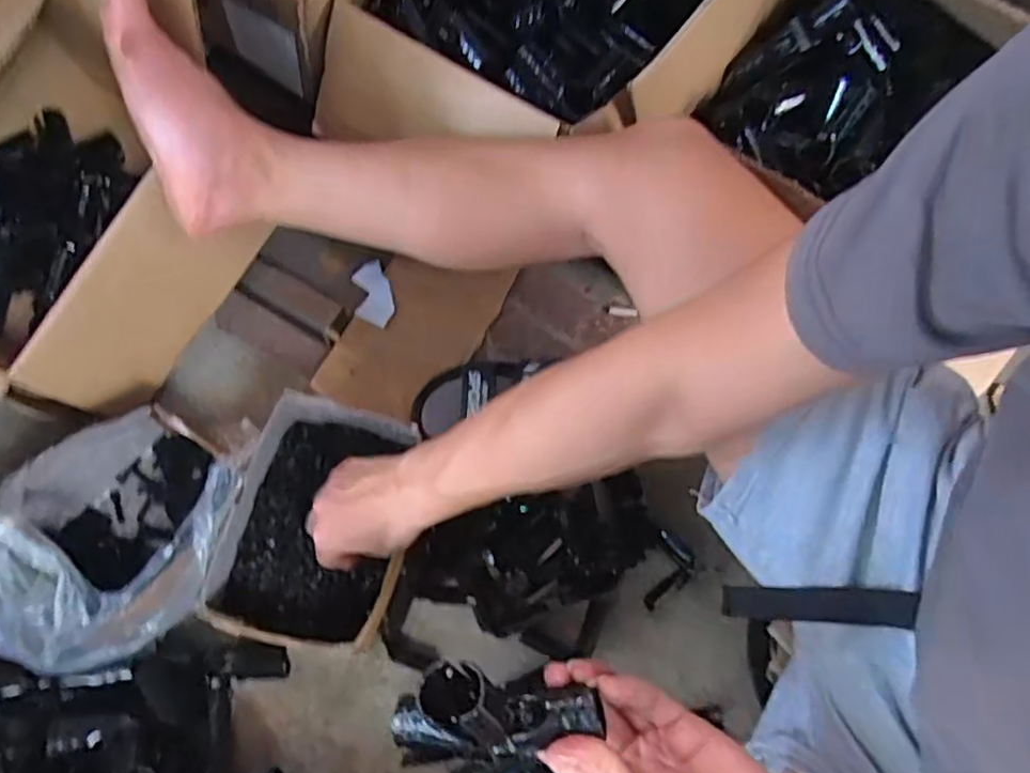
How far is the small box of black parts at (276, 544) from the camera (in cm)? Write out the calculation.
Endpoints: (357, 409), (281, 642)
True size ≈ 22.4 cm
Size in pixels = √((357 − 281)² + (642 − 409)²) = 245 px
Focal length ≈ 670 px
Depth = focal length × true size / size in pixels = 670 × 22.4 / 245 = 61.3 cm
